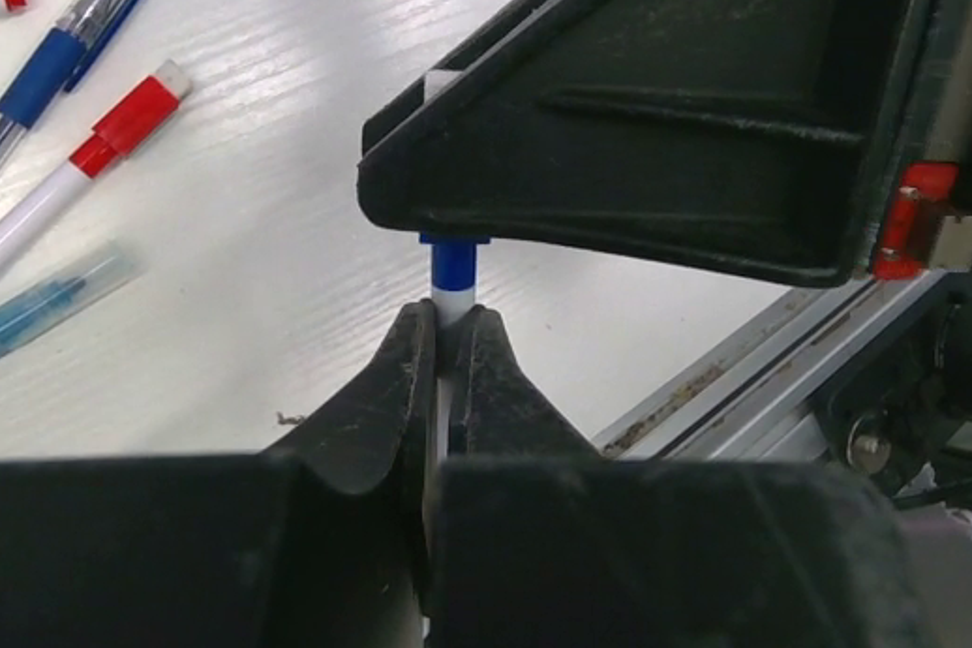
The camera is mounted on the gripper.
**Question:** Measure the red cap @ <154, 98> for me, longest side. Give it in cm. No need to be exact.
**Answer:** It measures roughly 4 centimeters.

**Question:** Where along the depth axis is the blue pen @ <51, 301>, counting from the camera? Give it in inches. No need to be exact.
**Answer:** That's 8 inches.

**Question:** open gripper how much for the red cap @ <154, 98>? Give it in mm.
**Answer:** My estimate is 12 millimeters.

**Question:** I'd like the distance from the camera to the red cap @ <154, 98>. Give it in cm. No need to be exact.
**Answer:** It's roughly 21 centimeters from the lens.

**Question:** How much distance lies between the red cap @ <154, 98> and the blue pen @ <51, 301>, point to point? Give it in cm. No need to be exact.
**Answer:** Best guess: 6 centimeters.

